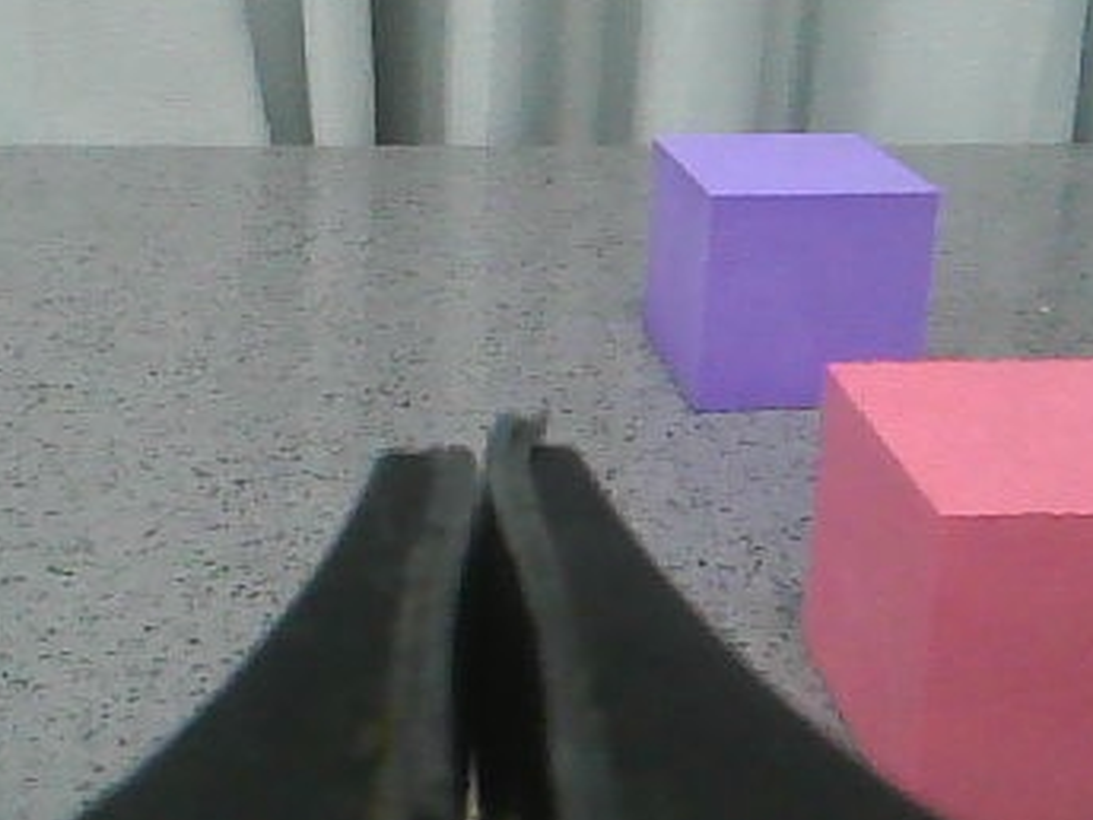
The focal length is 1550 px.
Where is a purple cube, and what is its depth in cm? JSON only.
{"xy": [792, 246], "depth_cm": 39.5}
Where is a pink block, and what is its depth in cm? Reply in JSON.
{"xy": [1059, 570], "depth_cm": 23.8}
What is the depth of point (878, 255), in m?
0.399
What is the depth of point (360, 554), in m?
0.100
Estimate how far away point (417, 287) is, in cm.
49.0
